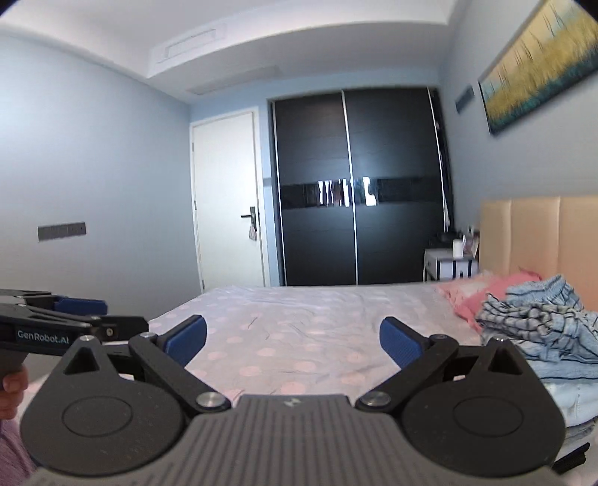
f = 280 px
How far does the surface at (169,298) lie from the point of view of this shot?
A: 249 centimeters
B: 452 centimeters
C: 137 centimeters

A

How far into the scene is the surface at (142,82), counting from the camera?
A: 378 centimeters
B: 202 centimeters

B

How far is the surface at (167,184) away from the surface at (227,37)?
A: 151 centimeters
B: 303 centimeters

A

Length of the straight line joining the surface at (169,298) and the surface at (375,38)?
A: 632 centimeters
B: 298 centimeters

B

the depth at the surface at (285,202)?
A: 26 centimeters
B: 57 centimeters
C: 277 centimeters
D: 126 centimeters

C

How long would a straight line from the surface at (142,82) to the surface at (285,202) be?
A: 193 centimeters
B: 131 centimeters
C: 284 centimeters
D: 89 centimeters

A

Is the surface at (227,37) nearer to the point the photo was taken from than the surface at (167,184)?
A: No
B: Yes

B

